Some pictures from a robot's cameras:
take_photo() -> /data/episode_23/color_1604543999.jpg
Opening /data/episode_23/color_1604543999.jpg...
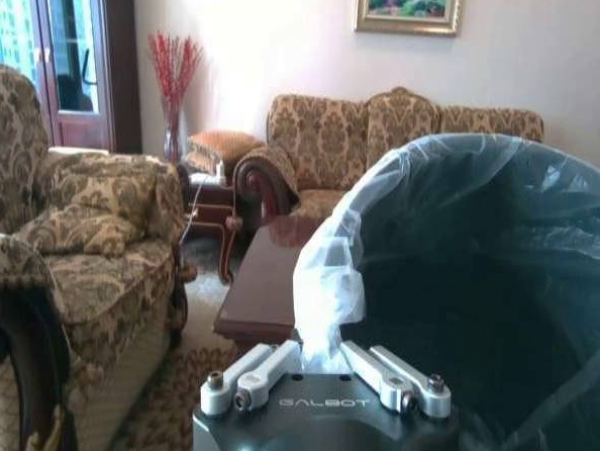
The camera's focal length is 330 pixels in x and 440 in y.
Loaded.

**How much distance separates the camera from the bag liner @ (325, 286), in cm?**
17

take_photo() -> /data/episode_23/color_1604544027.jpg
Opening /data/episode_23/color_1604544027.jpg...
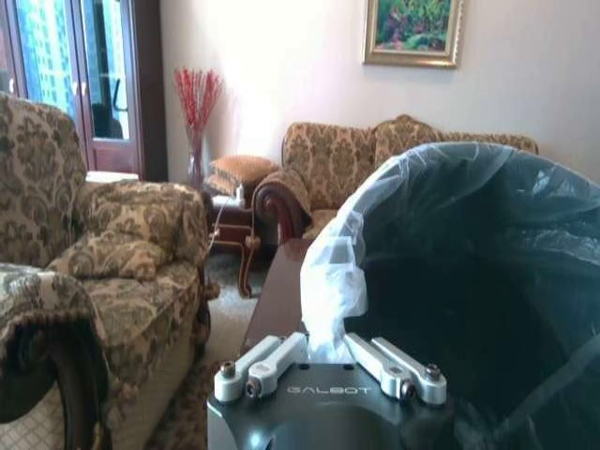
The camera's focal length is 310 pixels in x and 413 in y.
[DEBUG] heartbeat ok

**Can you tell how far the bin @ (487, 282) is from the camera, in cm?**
26

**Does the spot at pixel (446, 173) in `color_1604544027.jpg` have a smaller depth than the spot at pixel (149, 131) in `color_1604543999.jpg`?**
yes

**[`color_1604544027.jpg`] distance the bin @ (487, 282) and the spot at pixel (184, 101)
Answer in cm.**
273

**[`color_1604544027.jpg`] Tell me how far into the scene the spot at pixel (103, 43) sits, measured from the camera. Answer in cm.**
241

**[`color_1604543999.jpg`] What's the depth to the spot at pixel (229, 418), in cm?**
13

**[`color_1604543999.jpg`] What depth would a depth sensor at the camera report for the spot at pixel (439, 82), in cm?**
272

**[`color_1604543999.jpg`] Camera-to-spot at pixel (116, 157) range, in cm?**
152

